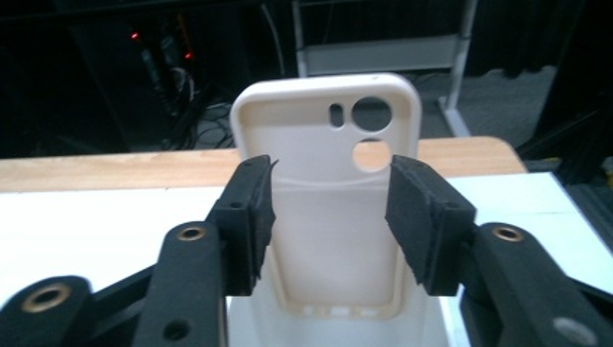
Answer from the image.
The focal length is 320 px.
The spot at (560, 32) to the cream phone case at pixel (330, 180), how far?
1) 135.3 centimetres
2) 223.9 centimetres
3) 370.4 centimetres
2) 223.9 centimetres
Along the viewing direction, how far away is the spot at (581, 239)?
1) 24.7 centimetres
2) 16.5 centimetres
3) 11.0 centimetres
1) 24.7 centimetres
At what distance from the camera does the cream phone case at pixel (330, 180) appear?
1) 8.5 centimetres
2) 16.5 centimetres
2) 16.5 centimetres
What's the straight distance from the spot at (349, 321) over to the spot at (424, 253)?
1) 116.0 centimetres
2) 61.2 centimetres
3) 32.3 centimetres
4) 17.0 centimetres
4) 17.0 centimetres
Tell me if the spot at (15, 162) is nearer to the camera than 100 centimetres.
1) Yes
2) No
1) Yes
